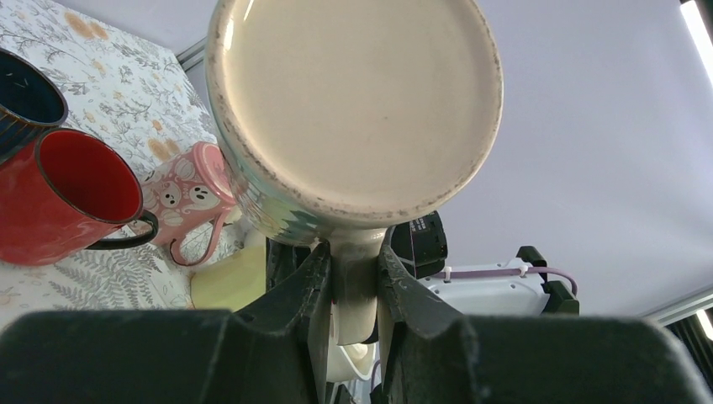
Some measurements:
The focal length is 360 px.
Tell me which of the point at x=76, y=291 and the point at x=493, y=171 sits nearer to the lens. the point at x=76, y=291
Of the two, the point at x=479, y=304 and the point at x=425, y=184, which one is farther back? the point at x=479, y=304
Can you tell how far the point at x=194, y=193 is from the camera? 0.403 m
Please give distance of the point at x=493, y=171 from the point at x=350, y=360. 0.507 m
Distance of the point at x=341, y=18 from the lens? 0.090 m
